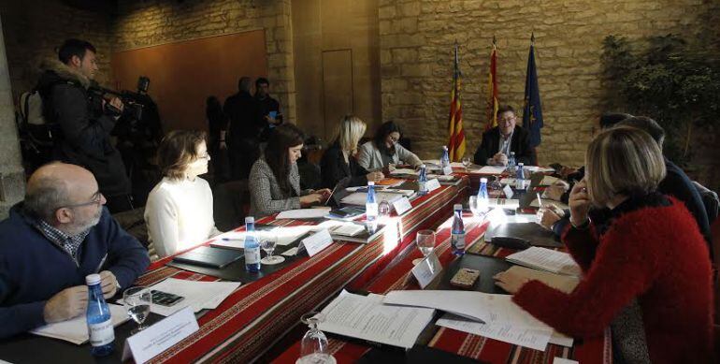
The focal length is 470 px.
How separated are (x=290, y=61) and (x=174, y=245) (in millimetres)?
6103

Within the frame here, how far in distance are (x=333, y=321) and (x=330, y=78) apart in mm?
6688

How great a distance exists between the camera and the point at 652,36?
575cm

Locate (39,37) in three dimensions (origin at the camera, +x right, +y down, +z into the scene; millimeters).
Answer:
(-6369, -2864, 9320)

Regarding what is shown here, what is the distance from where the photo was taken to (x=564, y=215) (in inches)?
88.5

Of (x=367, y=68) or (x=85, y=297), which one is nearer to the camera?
(x=85, y=297)

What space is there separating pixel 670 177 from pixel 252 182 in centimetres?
237

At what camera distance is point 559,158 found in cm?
657

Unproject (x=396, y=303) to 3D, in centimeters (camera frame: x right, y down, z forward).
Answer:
(12, 38, 147)

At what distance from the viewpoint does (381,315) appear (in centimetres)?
140

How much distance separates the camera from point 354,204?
2.96 metres

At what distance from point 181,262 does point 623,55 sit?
19.3 ft

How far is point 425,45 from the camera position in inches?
273

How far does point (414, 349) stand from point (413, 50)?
6.27m

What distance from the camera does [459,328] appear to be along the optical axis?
4.39 feet

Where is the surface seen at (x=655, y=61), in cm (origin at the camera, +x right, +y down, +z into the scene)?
(356, -145, 564)

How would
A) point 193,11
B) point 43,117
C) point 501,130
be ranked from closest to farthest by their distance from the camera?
point 43,117, point 501,130, point 193,11

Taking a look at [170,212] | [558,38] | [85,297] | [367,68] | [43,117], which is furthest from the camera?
[367,68]

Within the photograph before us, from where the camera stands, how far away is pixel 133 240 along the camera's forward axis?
1944 millimetres

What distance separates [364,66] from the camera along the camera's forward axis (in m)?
7.46

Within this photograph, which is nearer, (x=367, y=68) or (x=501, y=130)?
(x=501, y=130)

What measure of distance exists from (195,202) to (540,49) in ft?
17.7

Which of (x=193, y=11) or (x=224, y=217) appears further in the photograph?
(x=193, y=11)
